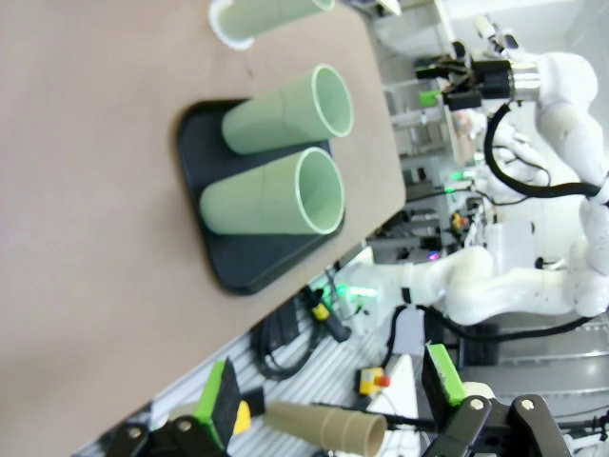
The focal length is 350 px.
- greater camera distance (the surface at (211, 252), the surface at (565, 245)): The surface at (565, 245)
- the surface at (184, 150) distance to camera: 15.5 in
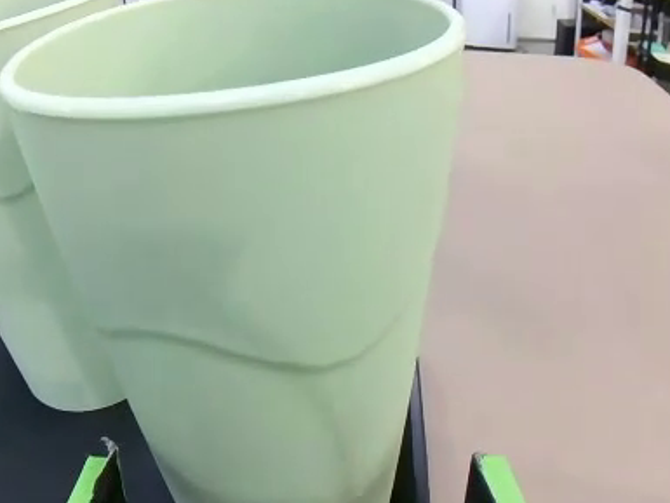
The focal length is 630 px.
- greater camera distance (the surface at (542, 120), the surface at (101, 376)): The surface at (542, 120)
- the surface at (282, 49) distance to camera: 5.9 in
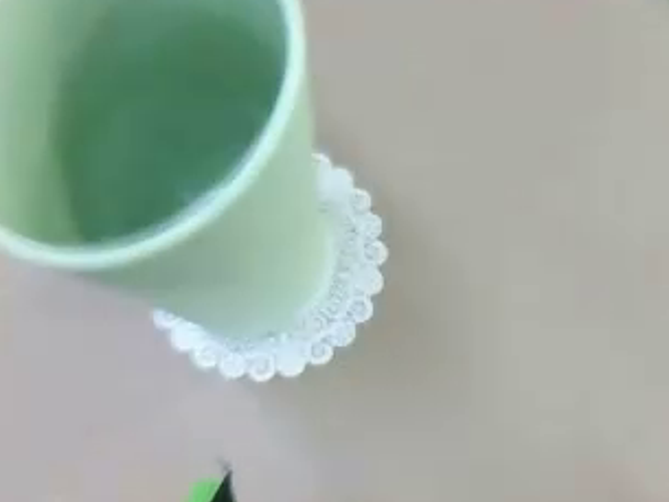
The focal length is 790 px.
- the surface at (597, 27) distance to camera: 13.0 in
